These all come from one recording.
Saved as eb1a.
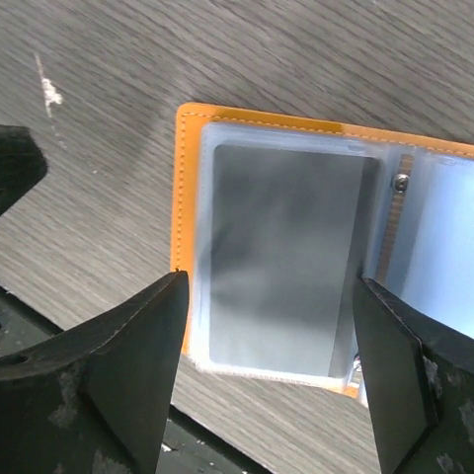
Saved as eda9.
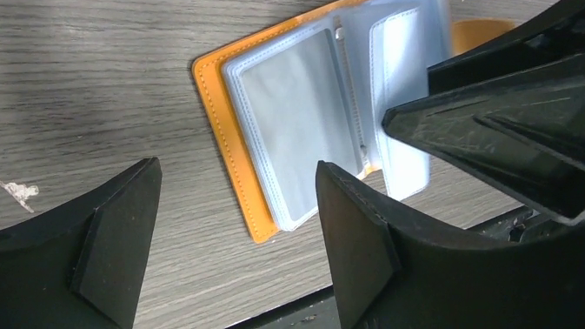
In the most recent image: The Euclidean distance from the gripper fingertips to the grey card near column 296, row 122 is 5.2 centimetres.
